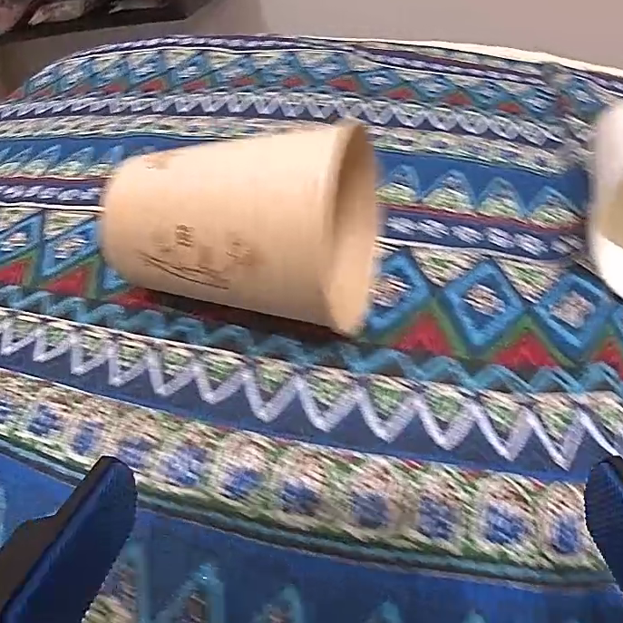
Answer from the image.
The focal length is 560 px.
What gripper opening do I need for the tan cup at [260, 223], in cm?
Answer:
Approx. 5.3 cm.
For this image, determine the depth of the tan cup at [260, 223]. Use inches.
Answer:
Approx. 6.2 in.
